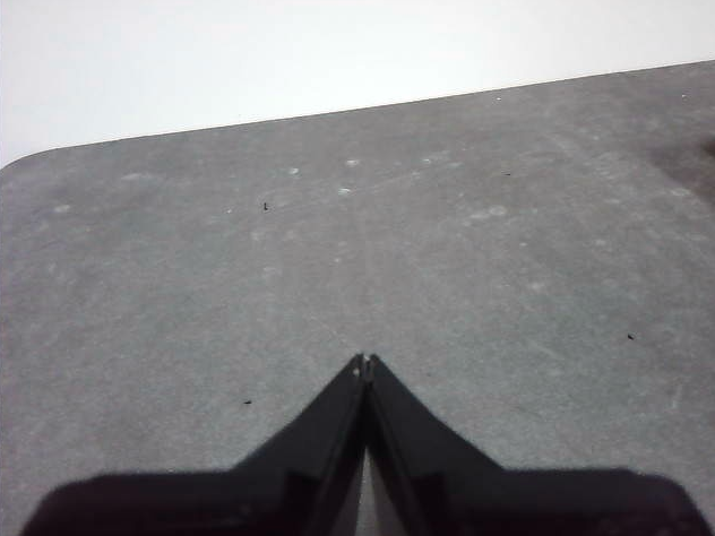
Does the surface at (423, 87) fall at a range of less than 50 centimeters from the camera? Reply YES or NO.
NO

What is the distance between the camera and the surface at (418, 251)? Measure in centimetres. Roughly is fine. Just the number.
39

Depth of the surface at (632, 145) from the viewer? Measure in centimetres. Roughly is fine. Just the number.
51

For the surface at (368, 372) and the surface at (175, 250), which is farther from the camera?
surface at (175, 250)

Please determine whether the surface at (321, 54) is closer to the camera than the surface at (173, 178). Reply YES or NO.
NO

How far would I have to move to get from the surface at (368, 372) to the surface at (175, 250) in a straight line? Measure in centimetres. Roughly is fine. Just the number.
35

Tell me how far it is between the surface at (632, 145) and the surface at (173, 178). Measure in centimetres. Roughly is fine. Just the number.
48

